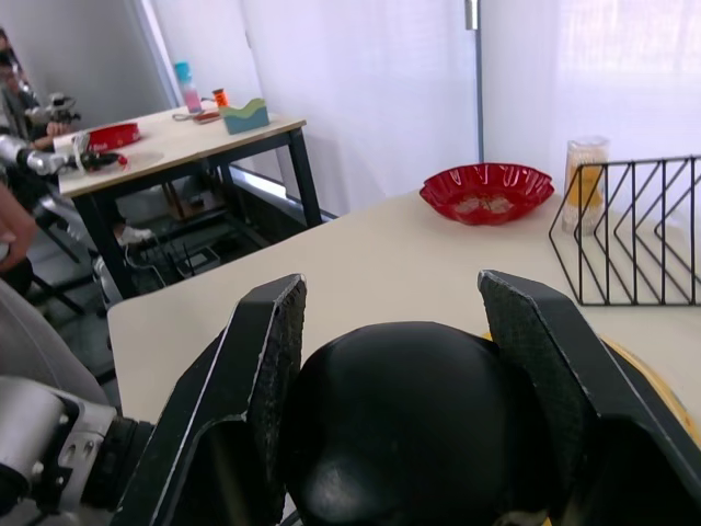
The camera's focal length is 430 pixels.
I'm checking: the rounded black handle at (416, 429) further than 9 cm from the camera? no
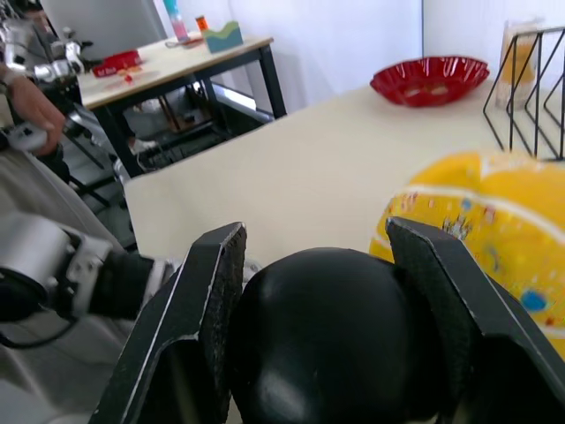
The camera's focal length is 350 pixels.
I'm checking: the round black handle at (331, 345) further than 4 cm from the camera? yes
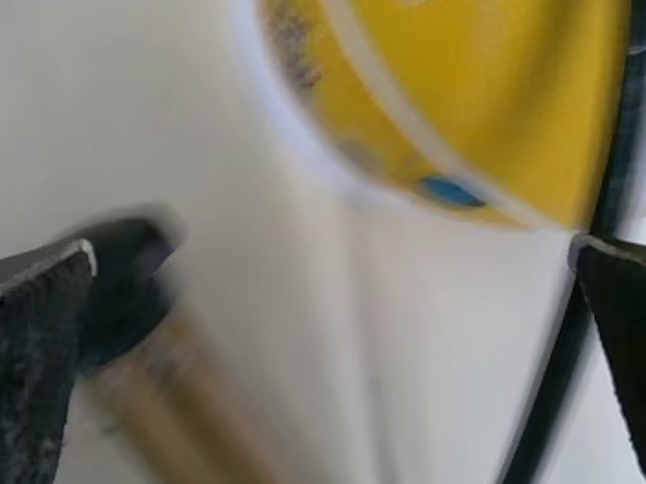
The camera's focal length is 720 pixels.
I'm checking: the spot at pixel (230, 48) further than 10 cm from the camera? yes
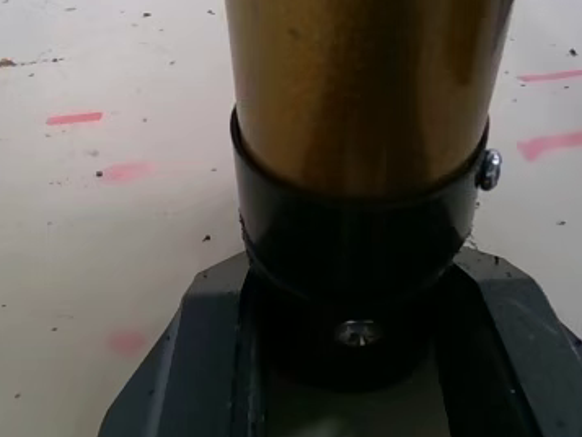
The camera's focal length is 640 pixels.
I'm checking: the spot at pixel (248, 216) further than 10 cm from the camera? no
